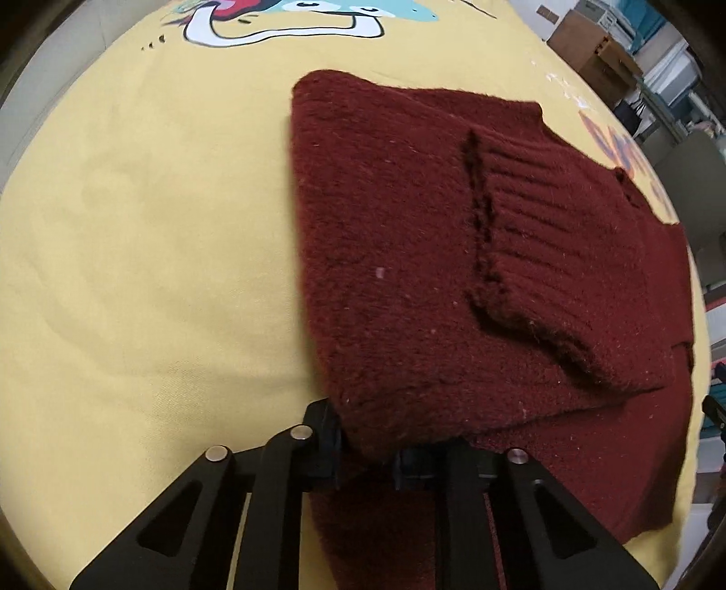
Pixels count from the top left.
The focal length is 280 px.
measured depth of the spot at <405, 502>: 8.8 centimeters
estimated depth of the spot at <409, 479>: 7.0 centimeters
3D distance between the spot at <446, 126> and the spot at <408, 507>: 19.0 centimeters
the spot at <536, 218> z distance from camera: 12.7 centimeters
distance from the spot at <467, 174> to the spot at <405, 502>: 15.5 centimeters
